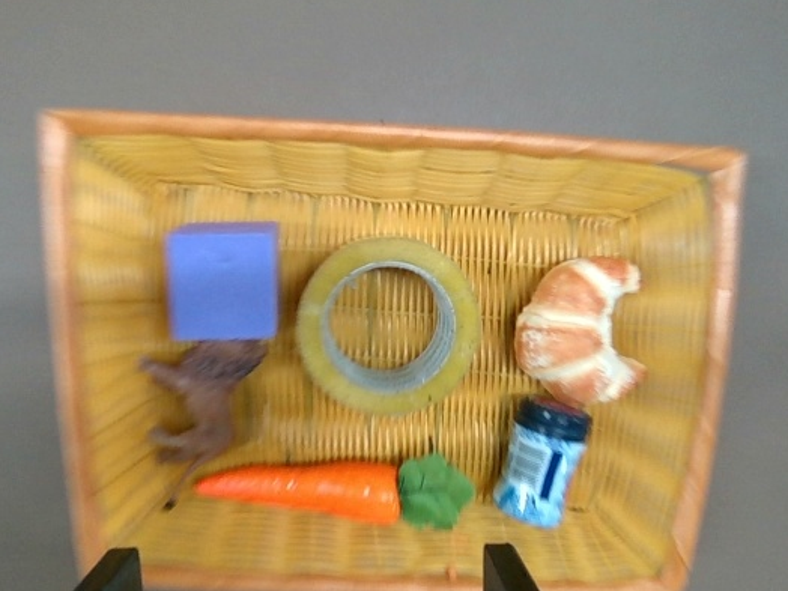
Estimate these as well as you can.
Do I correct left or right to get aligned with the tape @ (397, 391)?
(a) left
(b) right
(b) right
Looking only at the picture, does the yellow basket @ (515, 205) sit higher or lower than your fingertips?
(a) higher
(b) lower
(a) higher
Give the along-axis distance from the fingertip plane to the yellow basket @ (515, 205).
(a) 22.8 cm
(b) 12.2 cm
(a) 22.8 cm
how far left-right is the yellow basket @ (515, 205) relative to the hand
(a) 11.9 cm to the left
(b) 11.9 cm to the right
(b) 11.9 cm to the right
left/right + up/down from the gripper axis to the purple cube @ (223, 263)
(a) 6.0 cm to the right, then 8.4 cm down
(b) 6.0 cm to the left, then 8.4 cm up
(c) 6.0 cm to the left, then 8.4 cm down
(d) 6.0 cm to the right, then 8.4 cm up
(b) 6.0 cm to the left, then 8.4 cm up
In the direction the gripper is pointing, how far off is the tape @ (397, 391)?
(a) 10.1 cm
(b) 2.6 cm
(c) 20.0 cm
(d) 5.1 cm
(c) 20.0 cm
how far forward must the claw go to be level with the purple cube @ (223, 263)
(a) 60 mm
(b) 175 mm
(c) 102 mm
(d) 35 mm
(b) 175 mm
